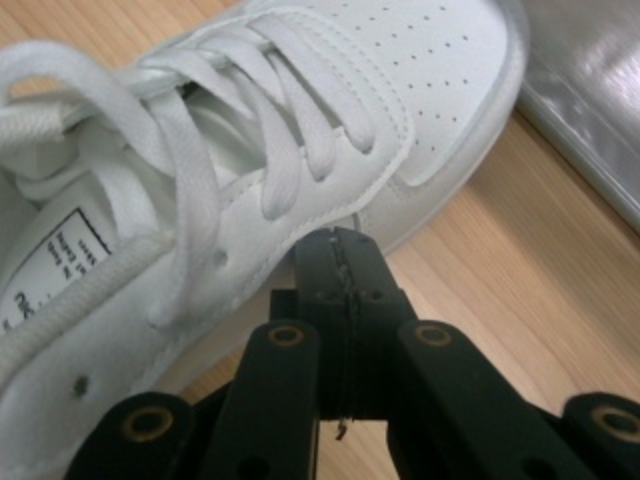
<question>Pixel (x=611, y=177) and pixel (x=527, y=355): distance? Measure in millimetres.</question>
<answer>85 millimetres</answer>
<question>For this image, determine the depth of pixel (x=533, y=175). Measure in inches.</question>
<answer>7.7 inches</answer>
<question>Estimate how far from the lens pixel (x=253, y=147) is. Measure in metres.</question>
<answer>0.114 metres</answer>
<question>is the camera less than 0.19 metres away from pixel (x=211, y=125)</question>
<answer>yes</answer>
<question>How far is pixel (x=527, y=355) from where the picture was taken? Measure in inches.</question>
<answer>7.0 inches</answer>
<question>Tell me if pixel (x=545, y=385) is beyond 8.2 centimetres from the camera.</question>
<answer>yes</answer>
